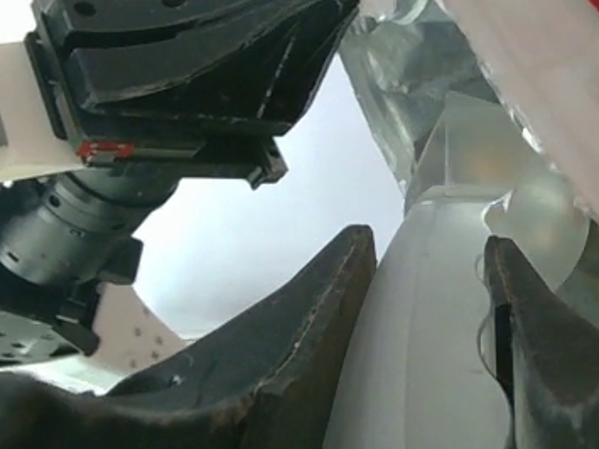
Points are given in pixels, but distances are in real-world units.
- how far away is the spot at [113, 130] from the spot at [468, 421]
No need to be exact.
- 22 centimeters.
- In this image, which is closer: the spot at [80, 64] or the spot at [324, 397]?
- The spot at [324, 397].
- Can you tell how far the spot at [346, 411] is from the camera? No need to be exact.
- 10 centimeters.
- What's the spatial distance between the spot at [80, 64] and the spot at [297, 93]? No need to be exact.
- 9 centimeters.
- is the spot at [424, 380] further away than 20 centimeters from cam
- No.
